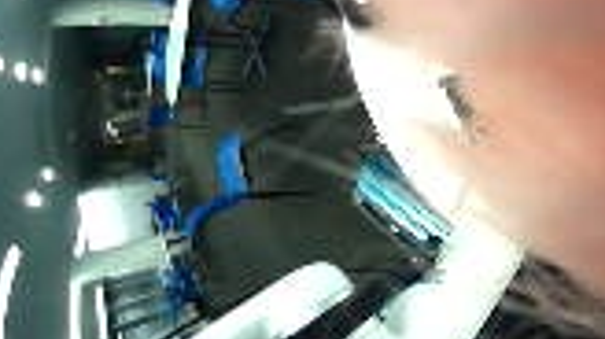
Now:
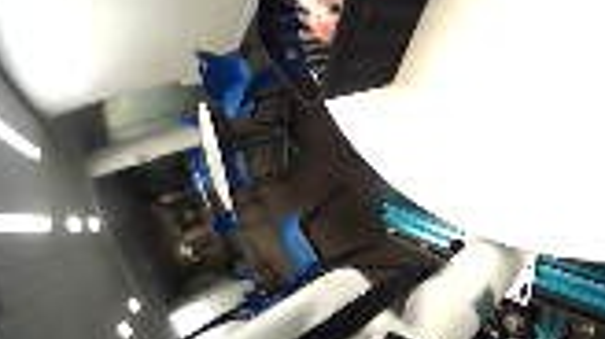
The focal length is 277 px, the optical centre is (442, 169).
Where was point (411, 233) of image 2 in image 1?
[382, 210]
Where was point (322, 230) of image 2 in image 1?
[261, 159]
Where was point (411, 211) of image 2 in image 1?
[390, 186]
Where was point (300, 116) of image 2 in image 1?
[280, 32]
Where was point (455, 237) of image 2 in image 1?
[436, 233]
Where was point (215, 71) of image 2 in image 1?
out of view
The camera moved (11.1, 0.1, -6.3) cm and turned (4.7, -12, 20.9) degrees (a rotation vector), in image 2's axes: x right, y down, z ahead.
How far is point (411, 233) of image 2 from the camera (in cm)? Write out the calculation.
Match in image 1: (382, 210)
Lens distortion: small
With the camera's turn undone = (382, 210) rotated by (-4.7, 12, -20.9) degrees = (462, 241)
Parallax in x = 462 − 411 = 51 px
Pixels from centre = 462 − 442 = 20 px
Depth = (focal length × move right − pixels from centre × move ahead) ÷ parallax = (277 × 11.1 − 20 × (-6.3)) ÷ 51 = (3074.7 − (-126)) ÷ 51 = 3200.7 ÷ 51 = 62.8 cm
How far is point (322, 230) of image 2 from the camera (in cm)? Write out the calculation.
Match in image 1: (261, 159)
Lens distortion: too large to triangulate
Depth ≈ 259.3 cm
